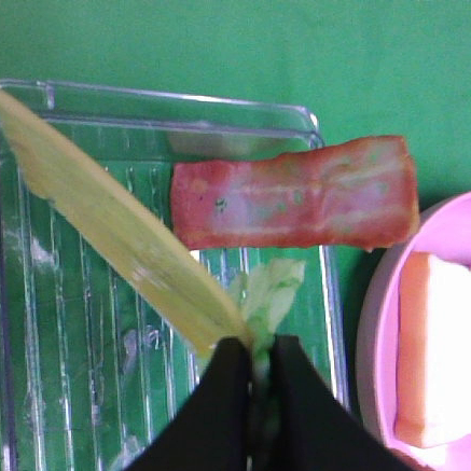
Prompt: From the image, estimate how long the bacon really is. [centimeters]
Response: 11 centimeters

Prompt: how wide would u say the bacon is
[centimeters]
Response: 4 centimeters

